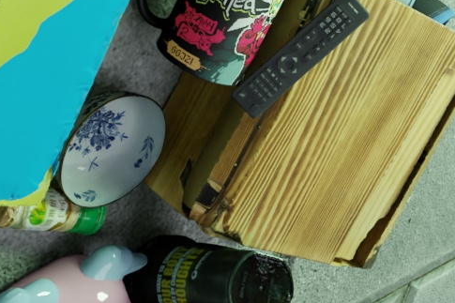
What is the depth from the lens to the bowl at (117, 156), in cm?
76.3
